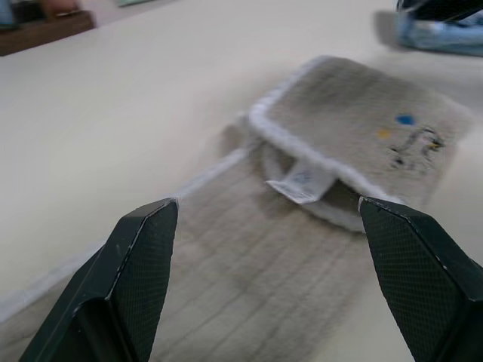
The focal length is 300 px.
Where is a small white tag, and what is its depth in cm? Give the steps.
Position in the image: (306, 182)
Edges: (289, 198), (311, 165)
Span in pixels = sqrt((311 - 289)^2 + (198 - 165)^2) = 40 px
True span: about 2.3 cm
Depth = focal length * true span / span in pixels = 300 * 2.3 / 40 = 17.2 cm
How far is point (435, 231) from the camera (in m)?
0.071
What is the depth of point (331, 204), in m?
0.167
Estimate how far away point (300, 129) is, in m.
0.190
